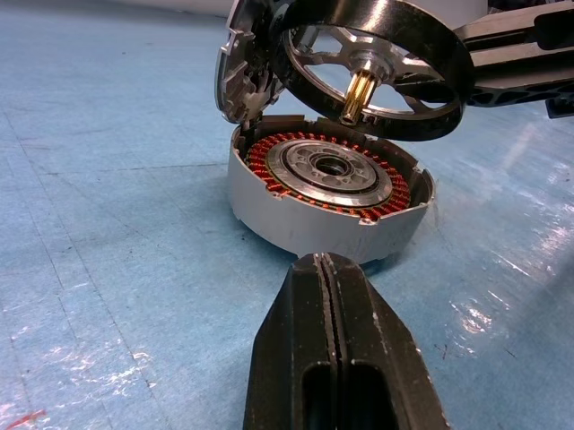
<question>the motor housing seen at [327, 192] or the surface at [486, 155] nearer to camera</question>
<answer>motor housing seen at [327, 192]</answer>
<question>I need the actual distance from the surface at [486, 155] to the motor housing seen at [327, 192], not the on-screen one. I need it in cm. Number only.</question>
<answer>24.3</answer>
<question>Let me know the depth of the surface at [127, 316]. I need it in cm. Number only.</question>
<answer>11.5</answer>
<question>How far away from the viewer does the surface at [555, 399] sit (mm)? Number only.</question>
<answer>126</answer>
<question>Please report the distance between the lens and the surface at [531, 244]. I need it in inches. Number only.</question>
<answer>8.3</answer>
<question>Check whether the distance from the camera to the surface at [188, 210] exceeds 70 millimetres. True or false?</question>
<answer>true</answer>
